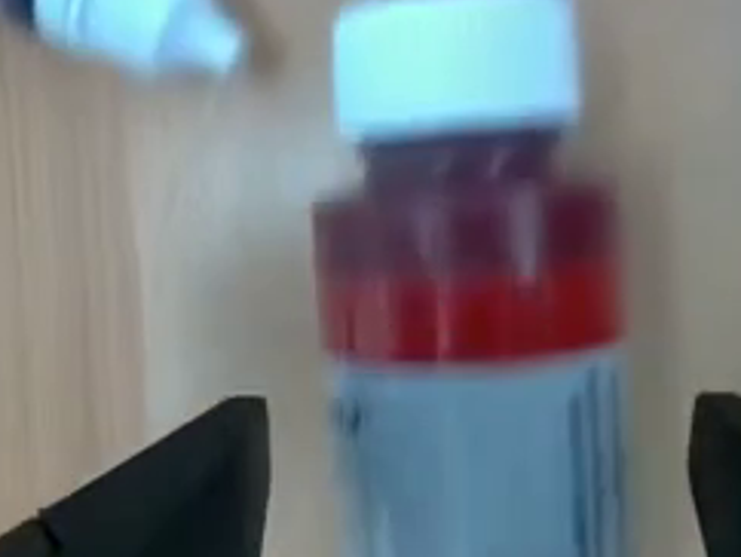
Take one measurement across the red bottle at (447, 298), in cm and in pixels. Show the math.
Actual size ≈ 3.2 cm
Opposite edges: (322, 306), (616, 288)
Apparent size = √((616 − 322)² + (306 − 288)²) = 295 px
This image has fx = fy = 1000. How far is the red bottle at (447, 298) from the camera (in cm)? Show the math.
Depth = focal length × actual size ÷ apparent size = 1000 × 3.2 ÷ 295 = 10.8 cm
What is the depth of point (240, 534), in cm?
9.4
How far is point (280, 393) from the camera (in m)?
0.140
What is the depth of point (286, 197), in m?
0.136
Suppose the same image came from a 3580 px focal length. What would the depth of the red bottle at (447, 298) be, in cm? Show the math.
Depth = focal length × actual size ÷ apparent size = 3580 × 3.2 ÷ 295 = 38.8 cm
